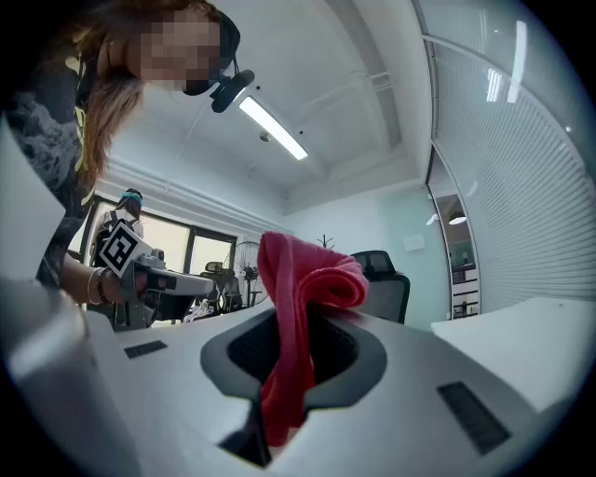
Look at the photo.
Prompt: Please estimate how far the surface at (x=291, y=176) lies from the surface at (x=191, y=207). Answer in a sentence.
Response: In the real scene, the surface at (x=291, y=176) and the surface at (x=191, y=207) are separated by 2.28m, point to point.

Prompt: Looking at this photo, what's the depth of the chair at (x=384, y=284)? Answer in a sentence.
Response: The camera is separated from the chair at (x=384, y=284) by 0.83m.

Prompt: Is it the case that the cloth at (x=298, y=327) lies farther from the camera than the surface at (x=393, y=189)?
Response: No

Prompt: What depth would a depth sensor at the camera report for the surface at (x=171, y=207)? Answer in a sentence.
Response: The estimated depth of the surface at (x=171, y=207) from the camera is 1.82m.

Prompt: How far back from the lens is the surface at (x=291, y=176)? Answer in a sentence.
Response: Along the camera's viewing axis, the surface at (x=291, y=176) is 3.29m out.

